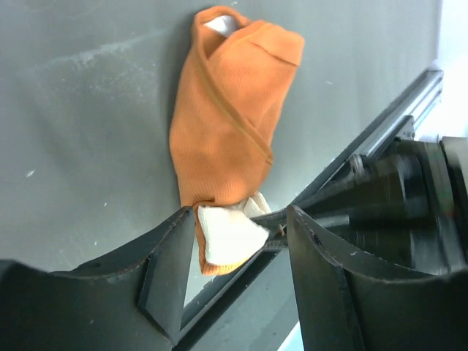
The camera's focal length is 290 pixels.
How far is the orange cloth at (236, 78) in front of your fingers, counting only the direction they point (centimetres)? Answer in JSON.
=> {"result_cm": 9.2}
